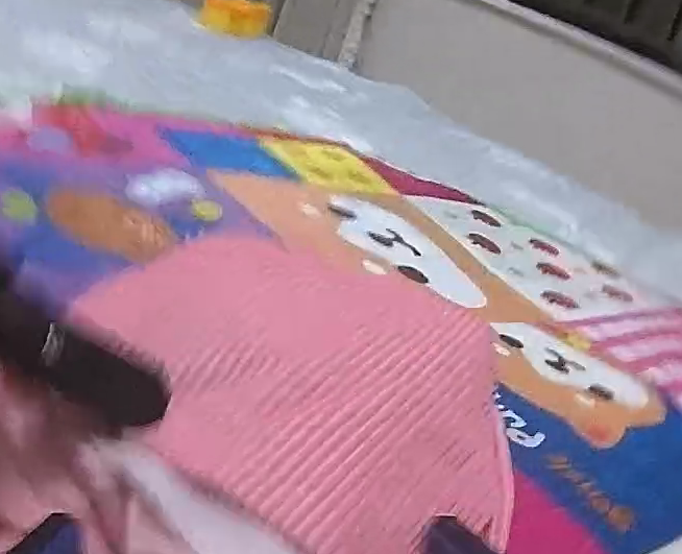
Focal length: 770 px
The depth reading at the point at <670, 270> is 33.4 inches.
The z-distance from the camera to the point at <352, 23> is 86.1 inches.
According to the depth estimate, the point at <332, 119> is 31.8 inches from the camera.
